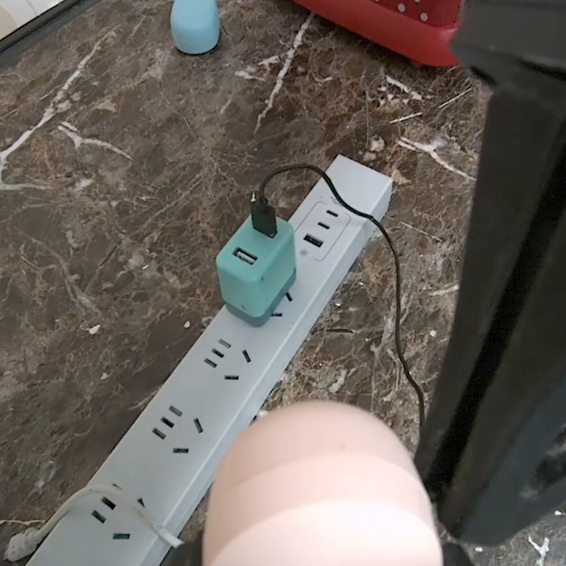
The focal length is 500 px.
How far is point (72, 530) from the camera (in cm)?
22.5
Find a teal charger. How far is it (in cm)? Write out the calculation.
Pixel: (252, 260)
Edge pixels: (228, 307), (288, 222)
Size in the image = sqrt((288 - 228)^2 + (307 - 222)^2) = 104 px
Real size ≈ 5.3 cm
Depth = focal length * real size / size in the image = 500 * 5.3 / 104 = 25.5 cm
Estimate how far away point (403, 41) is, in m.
0.423
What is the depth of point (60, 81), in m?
0.422
